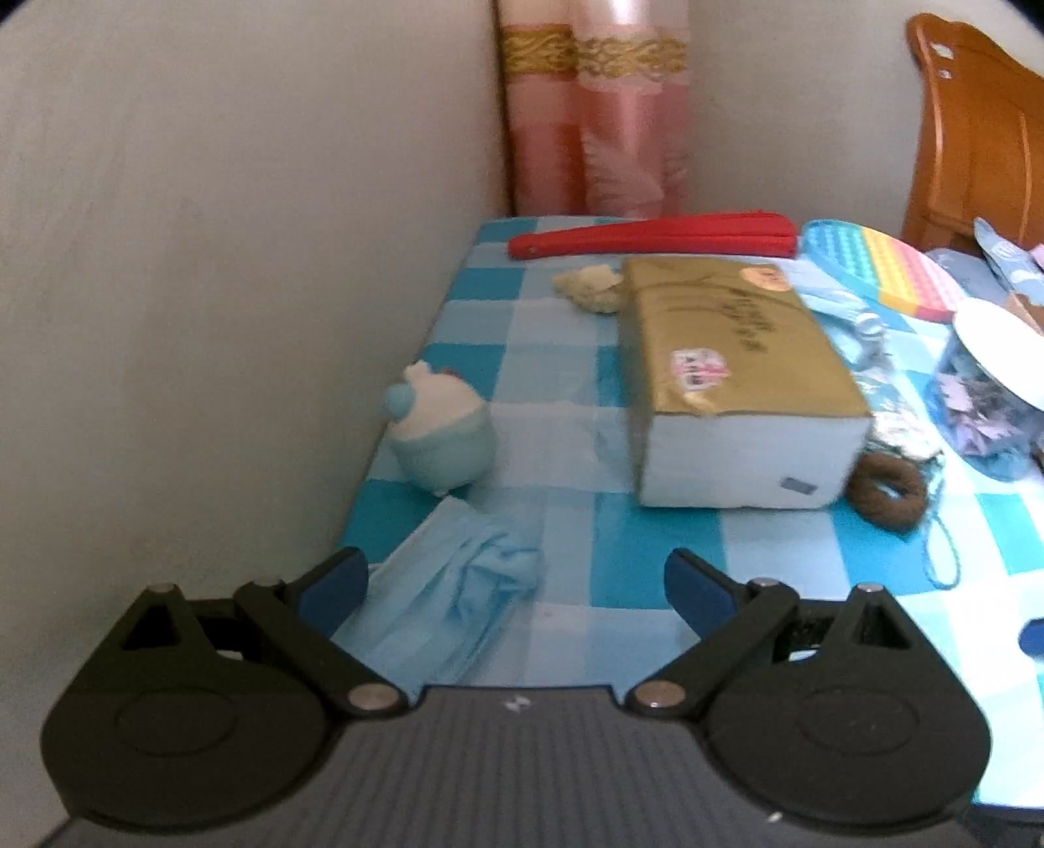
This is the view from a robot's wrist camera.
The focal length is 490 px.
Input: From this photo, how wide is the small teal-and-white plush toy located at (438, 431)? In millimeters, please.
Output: 45 mm
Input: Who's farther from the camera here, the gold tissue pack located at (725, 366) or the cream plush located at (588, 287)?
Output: the cream plush
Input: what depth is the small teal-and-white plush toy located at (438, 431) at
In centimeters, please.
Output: 19.2 cm
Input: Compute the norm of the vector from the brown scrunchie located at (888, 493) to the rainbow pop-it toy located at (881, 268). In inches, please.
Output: 12.4 in
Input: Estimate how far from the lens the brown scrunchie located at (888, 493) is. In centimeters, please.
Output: 18.7 cm
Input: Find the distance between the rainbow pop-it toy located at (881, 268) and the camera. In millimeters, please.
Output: 359 mm
